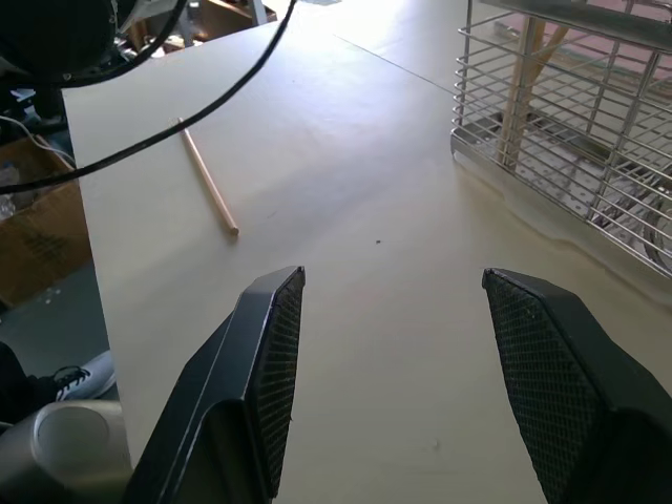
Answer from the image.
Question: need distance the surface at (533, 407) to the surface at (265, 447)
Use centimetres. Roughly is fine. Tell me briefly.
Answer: approx 5 centimeters

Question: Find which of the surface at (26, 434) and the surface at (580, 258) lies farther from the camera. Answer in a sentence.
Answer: The farther one is the surface at (26, 434).

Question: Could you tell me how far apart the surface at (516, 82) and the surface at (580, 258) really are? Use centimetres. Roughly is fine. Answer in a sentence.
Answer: That's roughly 13 centimeters.

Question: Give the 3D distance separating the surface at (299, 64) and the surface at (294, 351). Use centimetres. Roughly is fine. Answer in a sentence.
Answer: My estimate is 56 centimeters.

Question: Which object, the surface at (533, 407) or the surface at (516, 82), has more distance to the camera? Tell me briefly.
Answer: Farther: the surface at (516, 82)

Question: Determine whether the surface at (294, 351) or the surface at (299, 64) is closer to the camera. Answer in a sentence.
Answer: The surface at (294, 351) is in front.

